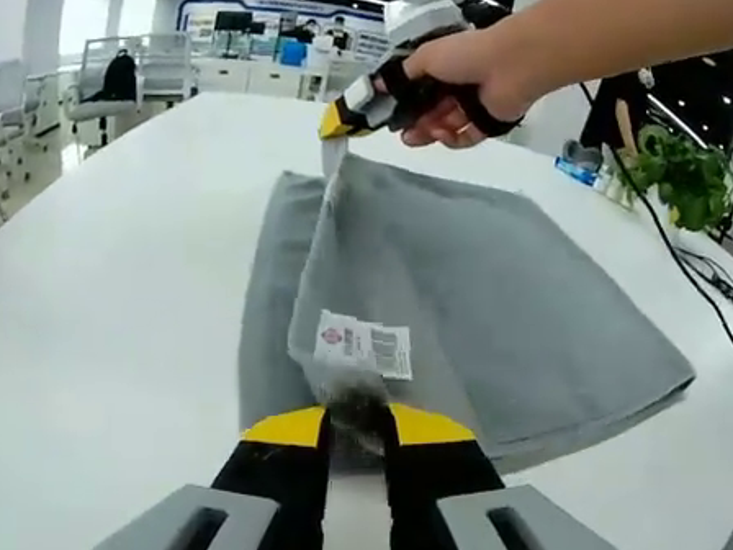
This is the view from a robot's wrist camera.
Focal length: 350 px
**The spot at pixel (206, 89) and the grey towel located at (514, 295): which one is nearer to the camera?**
the grey towel located at (514, 295)

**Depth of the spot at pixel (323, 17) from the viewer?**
5.092 m

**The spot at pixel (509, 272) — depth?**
0.316 m

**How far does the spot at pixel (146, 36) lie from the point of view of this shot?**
1.756 m

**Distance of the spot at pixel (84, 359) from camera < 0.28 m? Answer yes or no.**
yes

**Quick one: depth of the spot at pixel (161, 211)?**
0.274 m

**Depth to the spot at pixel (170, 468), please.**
0.114 m

